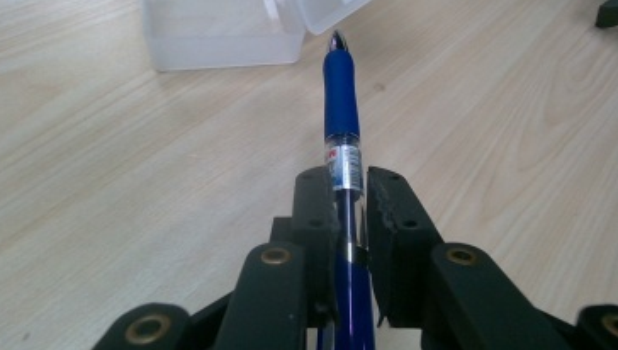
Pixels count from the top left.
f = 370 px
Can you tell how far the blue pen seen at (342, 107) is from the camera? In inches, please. 4.6
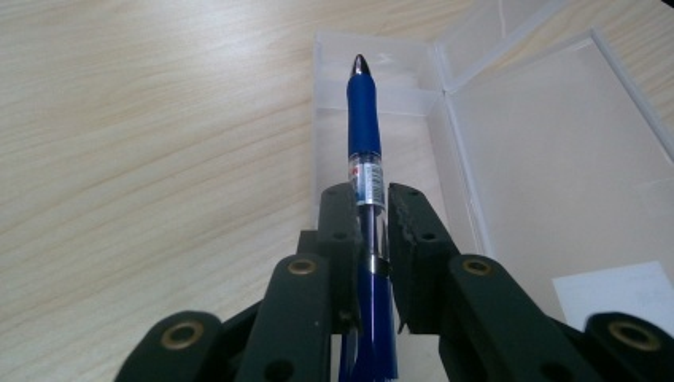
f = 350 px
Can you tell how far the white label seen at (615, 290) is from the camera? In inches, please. 4.6
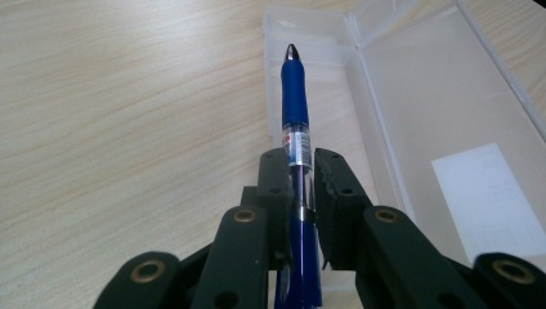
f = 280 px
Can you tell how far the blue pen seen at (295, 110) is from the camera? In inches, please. 4.4
